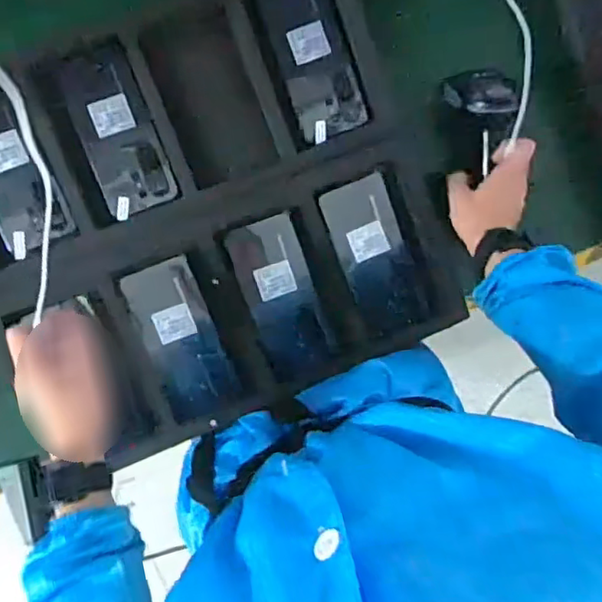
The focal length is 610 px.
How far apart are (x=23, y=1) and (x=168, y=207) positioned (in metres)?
0.245

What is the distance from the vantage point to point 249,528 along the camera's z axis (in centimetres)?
44.6

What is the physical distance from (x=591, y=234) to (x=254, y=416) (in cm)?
49.4

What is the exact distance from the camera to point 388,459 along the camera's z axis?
43.4 centimetres

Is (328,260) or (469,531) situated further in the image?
(328,260)

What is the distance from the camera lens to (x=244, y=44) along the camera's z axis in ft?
2.183

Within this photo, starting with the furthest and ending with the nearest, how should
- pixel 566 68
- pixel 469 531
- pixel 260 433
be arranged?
1. pixel 566 68
2. pixel 260 433
3. pixel 469 531

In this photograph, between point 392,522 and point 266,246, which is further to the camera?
point 266,246

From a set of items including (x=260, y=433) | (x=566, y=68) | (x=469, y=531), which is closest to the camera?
(x=469, y=531)

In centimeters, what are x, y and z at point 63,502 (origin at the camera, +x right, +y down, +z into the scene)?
(-18.8, 15.9, 47.9)

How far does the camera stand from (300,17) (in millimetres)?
669

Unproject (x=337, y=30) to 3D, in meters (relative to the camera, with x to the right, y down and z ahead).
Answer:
(0.040, -0.300, 0.681)

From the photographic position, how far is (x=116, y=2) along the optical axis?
0.633 m

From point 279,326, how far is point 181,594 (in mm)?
321

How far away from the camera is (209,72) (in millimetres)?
667

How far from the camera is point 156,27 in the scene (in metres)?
0.649

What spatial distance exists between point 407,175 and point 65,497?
18.63 inches

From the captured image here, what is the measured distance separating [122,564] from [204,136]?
441mm

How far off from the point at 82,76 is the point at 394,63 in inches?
13.33

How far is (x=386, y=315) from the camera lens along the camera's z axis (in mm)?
696

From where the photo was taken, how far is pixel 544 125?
795 mm

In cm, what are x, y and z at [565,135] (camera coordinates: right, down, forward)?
(33.2, -20.7, 78.0)
